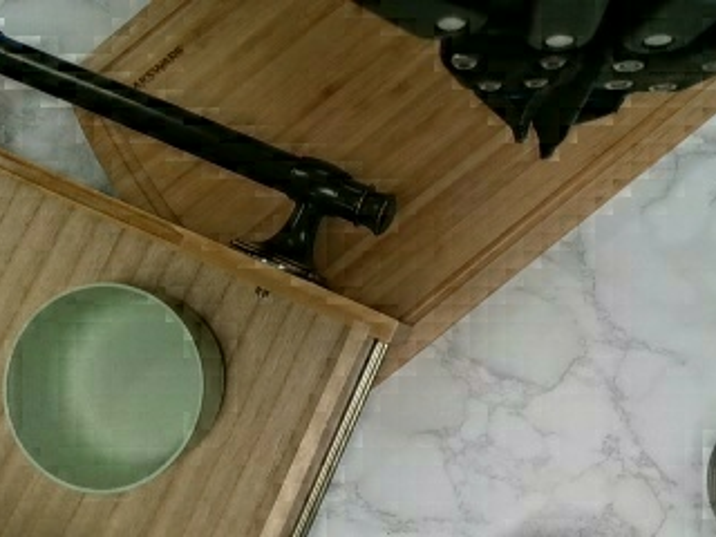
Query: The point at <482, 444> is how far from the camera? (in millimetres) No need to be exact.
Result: 438 millimetres
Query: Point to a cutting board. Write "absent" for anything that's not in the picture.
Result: <453, 211>
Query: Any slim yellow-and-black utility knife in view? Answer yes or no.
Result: no
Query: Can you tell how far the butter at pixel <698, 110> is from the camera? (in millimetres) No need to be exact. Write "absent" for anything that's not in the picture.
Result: absent
